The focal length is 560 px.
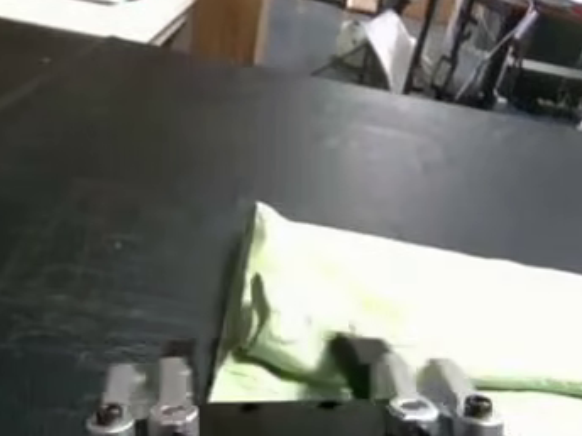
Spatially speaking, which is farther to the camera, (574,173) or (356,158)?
(574,173)

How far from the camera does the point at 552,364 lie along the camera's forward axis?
24.4 cm

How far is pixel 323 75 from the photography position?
11.654 ft

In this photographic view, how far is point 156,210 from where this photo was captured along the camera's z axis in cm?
31.0

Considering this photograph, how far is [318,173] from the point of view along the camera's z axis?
39.8 centimetres

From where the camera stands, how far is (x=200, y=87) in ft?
1.656

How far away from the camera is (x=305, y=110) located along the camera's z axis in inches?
19.85

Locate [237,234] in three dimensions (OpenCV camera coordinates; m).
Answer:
(-0.030, 0.009, 0.308)

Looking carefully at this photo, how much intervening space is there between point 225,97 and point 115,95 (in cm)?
9.7

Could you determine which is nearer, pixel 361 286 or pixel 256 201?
pixel 361 286

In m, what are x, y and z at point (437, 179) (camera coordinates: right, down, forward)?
(0.110, -0.029, 0.429)

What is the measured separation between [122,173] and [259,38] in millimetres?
737

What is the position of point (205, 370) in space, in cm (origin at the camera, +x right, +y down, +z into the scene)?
(-3.6, 6.4, 23.1)

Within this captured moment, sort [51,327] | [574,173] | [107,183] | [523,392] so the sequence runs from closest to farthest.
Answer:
[51,327]
[523,392]
[107,183]
[574,173]

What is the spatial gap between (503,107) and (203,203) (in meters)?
3.666

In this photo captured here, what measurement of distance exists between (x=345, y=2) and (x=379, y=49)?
3.005 metres

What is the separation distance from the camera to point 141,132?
1.294 feet

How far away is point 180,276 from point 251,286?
3.7cm

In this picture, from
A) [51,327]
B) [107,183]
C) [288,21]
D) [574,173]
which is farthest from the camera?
[288,21]

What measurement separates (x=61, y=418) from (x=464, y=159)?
0.389 metres

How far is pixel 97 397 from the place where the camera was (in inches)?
7.57

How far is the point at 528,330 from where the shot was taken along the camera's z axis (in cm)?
26.6

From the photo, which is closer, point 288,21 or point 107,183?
point 107,183
